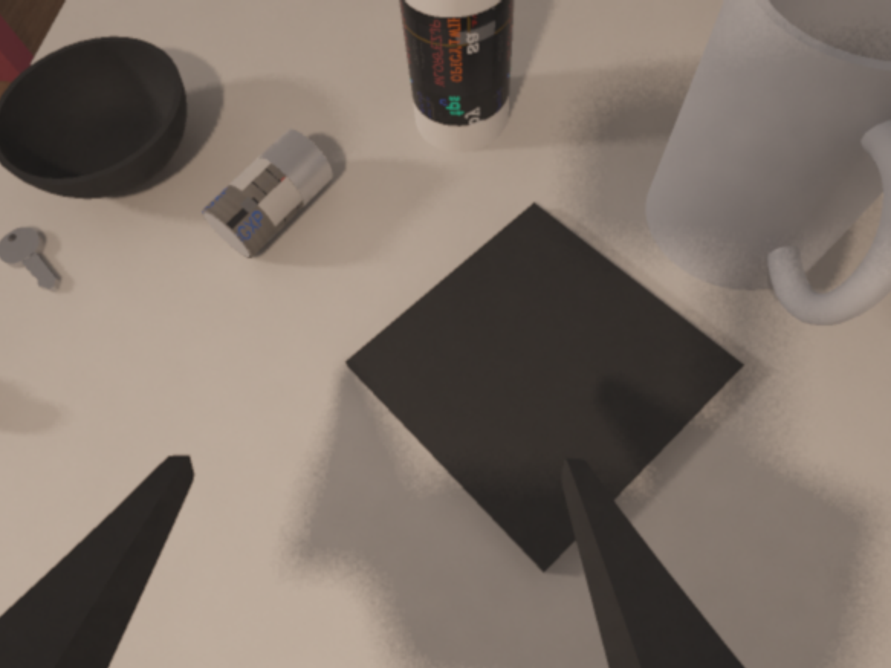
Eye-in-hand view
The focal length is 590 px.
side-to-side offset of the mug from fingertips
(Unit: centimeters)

11 cm to the right

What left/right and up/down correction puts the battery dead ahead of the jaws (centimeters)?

5 cm to the left / 3 cm up

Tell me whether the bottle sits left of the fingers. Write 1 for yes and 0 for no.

0

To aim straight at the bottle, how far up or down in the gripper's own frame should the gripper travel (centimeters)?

7 cm up

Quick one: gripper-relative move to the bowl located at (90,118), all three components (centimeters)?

15 cm to the left / 5 cm up / 20 cm forward

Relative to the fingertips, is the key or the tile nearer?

the tile

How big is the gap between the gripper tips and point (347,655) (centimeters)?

9 cm

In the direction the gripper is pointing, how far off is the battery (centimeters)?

13 cm

